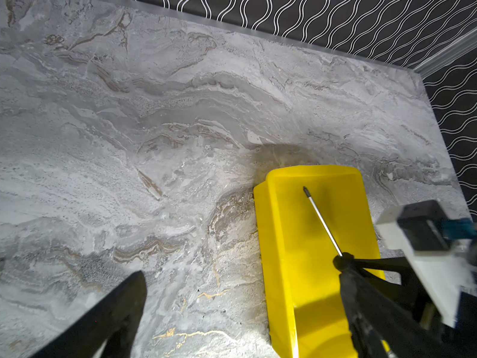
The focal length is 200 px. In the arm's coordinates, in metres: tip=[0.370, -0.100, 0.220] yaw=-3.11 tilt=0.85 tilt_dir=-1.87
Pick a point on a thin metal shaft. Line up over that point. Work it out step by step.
Thin metal shaft: at (306, 191)
Where the gripper would land: (192, 258)
Gap right in the image ≈ 0.177 m
Gap up in the image ≈ 0.094 m
Image right, in the arm's axes = (cos(yaw), sin(yaw)) = (cos(-3.11), sin(-3.11)) = (-1.000, -0.032)
Image up, in the arm's axes = (-sin(yaw), cos(yaw)) = (0.032, -1.000)
Move = gap right * image right + gap up * image up = 0.177 * (-1.000, -0.032) + 0.094 * (0.032, -1.000) = (-0.174, -0.100) m
New position = tip + move = (0.370, -0.100) + (-0.174, -0.100) = (0.196, -0.200) m
Distance to move = sqrt((-0.174)^2 + (-0.100)^2) = 0.201 m
Already lined up (within 0.02 m)? 0.201 >= 0.02, so no
